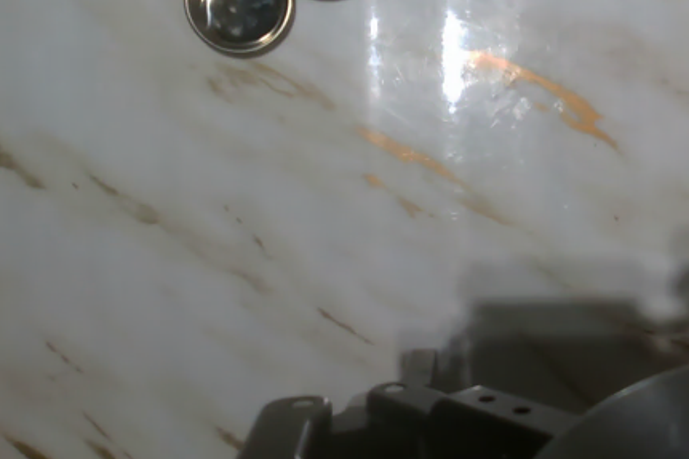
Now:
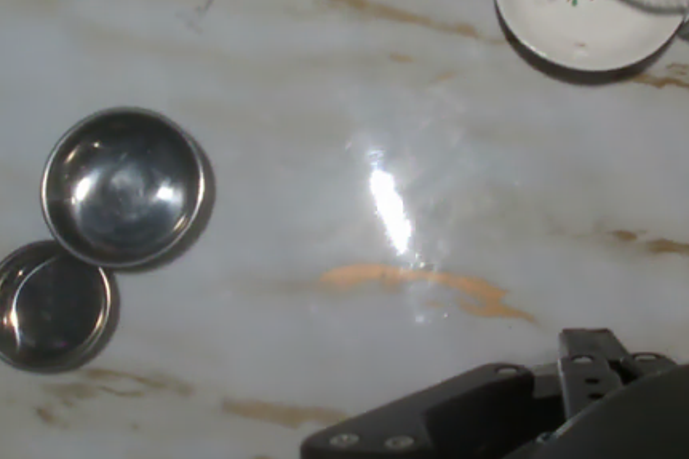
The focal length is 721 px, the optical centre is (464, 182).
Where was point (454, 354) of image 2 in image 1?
[543, 151]
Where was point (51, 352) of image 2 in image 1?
[229, 38]
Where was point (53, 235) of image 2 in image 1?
out of view
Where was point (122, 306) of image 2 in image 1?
[294, 21]
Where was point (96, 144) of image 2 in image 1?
out of view
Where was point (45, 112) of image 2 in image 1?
out of view
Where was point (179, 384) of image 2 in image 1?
[323, 99]
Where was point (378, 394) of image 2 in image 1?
[473, 160]
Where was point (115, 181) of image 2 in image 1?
out of view
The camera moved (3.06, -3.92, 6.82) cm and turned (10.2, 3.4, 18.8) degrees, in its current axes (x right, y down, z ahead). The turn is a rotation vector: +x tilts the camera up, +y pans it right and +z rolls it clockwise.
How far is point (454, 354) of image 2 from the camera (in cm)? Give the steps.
Same point in image 1: (543, 151)
Lens distortion: small
Corrected for the turn = (543, 151) rotated by (-10.2, -3.4, -18.8) degrees = (508, 261)
Disparity in y = 261 - 354 = -93 px
Pixels from centre = 261 - 182 = 79 px
Depth = (focal length * move down - pixels from centre * move ahead) / disparity = (721 * (-3.92) - 79 * 6.82) / (-93) = (-2826.32 - 538.78) / (-93) = -3365.1 / (-93) = 36.2 cm
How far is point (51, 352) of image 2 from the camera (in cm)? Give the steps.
Same point in image 1: (229, 38)
Lens distortion: small
Corrected for the turn = (229, 38) rotated by (-10.2, -3.4, -18.8) degrees = (170, 255)
Disparity in x = 170 - 51 = 119 px
Pixels from centre = 170 - 464 = -294 px
Depth = (focal length * move right - pixels from centre * move ahead) / disparity = (721 * 3.06 - (-294) * 6.82) / 119 = (2206.26 - (-2005.08)) / 119 = 4211.34 / 119 = 35.4 cm
